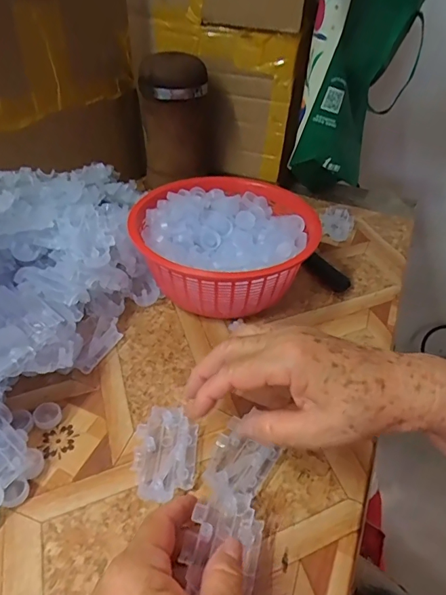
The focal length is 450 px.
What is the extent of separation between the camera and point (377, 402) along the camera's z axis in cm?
26.8

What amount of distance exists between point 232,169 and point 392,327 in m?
0.368

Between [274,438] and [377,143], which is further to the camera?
[377,143]

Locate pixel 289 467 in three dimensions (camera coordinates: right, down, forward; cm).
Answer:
(4.9, 12.6, 33.4)

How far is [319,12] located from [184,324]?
0.433m

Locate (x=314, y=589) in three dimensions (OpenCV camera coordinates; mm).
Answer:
(56, 177, 273)

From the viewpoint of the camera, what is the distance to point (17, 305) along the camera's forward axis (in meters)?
0.369

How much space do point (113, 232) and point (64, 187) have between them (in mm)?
94

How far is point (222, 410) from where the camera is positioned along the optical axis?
371 millimetres

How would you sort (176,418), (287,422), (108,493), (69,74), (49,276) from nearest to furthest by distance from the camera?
(287,422), (108,493), (176,418), (49,276), (69,74)

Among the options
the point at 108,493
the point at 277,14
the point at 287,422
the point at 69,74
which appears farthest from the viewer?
the point at 277,14

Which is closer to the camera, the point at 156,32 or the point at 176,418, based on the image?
the point at 176,418

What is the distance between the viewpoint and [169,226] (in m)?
0.469

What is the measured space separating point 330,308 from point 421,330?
1.110m

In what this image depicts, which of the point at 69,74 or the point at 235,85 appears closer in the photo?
the point at 69,74

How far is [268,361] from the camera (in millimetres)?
286

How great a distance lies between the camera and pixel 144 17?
1.985 feet

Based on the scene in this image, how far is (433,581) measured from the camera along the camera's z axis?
3.321 ft

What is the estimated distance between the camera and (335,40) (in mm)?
565

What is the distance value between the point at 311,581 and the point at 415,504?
0.909 meters

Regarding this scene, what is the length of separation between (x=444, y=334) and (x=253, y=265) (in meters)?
1.192

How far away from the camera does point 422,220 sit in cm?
134.2

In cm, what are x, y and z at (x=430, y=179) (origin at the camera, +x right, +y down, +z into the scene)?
(57.9, -33.0, 126.0)
